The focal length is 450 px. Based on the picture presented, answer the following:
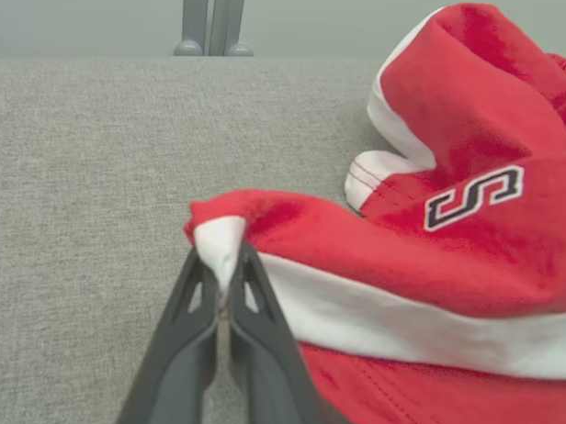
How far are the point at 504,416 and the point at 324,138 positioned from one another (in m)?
0.148

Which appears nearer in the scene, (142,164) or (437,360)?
(437,360)

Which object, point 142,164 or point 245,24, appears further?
point 245,24

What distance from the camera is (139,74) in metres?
0.270

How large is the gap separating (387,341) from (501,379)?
0.044m

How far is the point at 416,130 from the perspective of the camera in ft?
0.674

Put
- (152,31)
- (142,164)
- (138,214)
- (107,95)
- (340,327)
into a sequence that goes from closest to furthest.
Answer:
(340,327), (138,214), (142,164), (107,95), (152,31)

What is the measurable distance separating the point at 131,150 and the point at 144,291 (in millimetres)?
81

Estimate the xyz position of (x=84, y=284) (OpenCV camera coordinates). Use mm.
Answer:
(-69, 25, 147)

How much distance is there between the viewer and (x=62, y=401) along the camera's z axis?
11.9 cm

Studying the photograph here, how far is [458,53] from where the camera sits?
199 millimetres

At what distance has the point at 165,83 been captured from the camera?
26.5 cm

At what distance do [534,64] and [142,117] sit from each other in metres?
0.191

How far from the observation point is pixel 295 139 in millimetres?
237

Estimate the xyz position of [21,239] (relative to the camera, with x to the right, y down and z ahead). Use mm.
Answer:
(-98, 10, 155)

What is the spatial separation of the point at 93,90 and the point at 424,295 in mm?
206

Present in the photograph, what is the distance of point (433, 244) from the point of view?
6.06 inches

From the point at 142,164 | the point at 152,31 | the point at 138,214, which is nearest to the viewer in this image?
the point at 138,214

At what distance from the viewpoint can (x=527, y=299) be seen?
0.138m

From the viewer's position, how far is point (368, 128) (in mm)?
259

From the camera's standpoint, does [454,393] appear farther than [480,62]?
No

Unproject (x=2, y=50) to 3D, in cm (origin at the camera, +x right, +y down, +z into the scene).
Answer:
(-34.8, -20.4, 51.4)

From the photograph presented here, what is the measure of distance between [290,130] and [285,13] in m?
0.420
